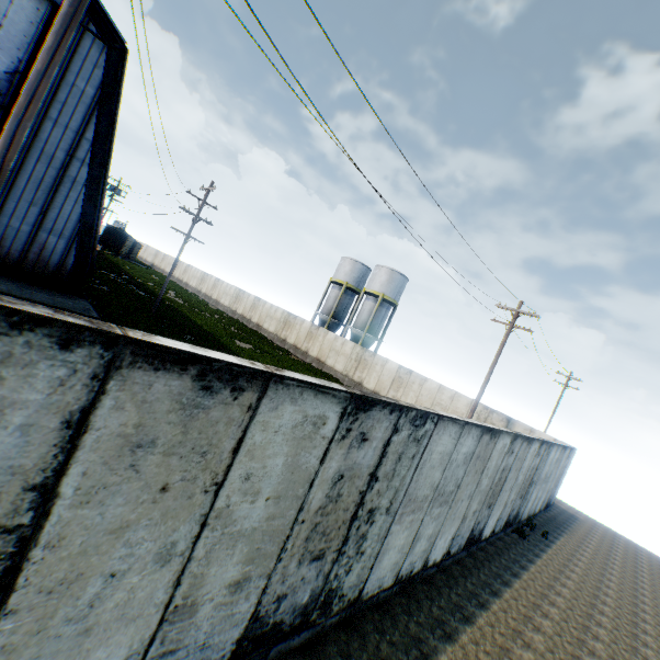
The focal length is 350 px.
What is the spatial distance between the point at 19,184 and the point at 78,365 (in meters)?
17.7

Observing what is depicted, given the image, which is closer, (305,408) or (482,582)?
(305,408)

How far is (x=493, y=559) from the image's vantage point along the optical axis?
34.8 feet

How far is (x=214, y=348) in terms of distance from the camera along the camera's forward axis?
67.9ft

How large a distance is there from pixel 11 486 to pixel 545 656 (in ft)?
33.0

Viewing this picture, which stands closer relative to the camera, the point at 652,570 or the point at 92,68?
the point at 92,68

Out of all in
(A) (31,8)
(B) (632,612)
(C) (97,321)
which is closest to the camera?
(C) (97,321)

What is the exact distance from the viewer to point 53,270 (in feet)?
52.5

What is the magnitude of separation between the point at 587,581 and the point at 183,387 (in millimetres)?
16025

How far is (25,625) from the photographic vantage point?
2407 millimetres

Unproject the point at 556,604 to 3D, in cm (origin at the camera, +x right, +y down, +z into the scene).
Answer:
(618, 748, 962)

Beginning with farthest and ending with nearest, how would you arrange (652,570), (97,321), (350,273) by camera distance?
(350,273) → (652,570) → (97,321)

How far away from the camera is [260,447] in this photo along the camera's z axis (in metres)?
3.32

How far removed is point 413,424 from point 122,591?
12.5 ft

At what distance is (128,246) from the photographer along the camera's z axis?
187 feet

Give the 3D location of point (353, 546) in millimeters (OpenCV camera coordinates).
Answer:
(350, 3146, 5167)

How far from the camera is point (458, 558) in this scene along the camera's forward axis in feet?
30.7

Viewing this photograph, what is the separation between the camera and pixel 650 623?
11.1 m

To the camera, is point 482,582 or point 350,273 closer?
point 482,582

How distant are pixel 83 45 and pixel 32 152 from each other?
489cm

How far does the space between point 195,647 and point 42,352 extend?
3.44 metres

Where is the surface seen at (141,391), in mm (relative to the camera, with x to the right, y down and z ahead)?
(-1276, 420, 2419)

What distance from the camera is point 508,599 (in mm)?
8827
